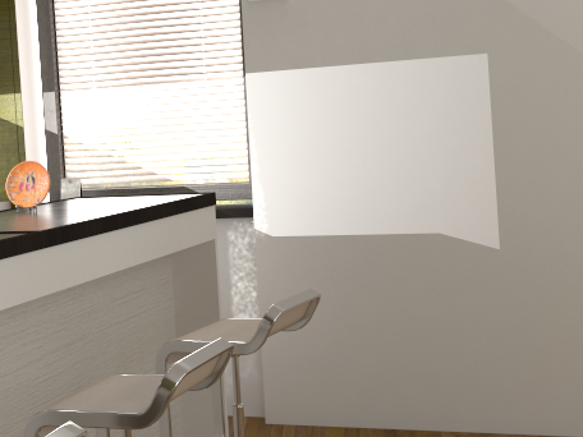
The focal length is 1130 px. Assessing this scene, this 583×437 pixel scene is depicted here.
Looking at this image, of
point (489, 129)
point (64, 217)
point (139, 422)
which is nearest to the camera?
point (139, 422)

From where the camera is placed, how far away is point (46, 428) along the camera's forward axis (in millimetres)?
2906

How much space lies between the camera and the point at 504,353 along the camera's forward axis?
4996 mm

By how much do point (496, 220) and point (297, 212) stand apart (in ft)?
2.93

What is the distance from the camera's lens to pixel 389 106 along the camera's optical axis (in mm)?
5032

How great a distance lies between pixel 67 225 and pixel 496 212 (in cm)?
213

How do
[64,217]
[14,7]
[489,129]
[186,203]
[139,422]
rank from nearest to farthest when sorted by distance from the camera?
[139,422]
[64,217]
[186,203]
[489,129]
[14,7]

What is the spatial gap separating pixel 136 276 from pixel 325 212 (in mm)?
1063

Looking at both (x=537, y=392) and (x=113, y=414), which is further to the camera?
(x=537, y=392)

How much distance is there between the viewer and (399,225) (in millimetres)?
5072

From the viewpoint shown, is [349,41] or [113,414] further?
[349,41]

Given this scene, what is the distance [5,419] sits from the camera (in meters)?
3.53

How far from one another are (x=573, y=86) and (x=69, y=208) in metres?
2.14

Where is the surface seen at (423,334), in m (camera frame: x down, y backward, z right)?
(0.51, -5.09, 0.58)

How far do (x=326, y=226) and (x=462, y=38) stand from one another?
1.02m

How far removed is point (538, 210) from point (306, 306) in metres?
1.50

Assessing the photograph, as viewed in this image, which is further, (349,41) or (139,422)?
(349,41)

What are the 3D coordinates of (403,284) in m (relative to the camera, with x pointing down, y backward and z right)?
(0.29, -5.09, 0.49)

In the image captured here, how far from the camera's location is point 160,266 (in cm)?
471

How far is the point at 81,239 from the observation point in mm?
3605

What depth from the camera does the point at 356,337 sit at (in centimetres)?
518

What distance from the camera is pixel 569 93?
4809mm

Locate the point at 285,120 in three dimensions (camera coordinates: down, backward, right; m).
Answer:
(-0.45, -5.17, -0.03)
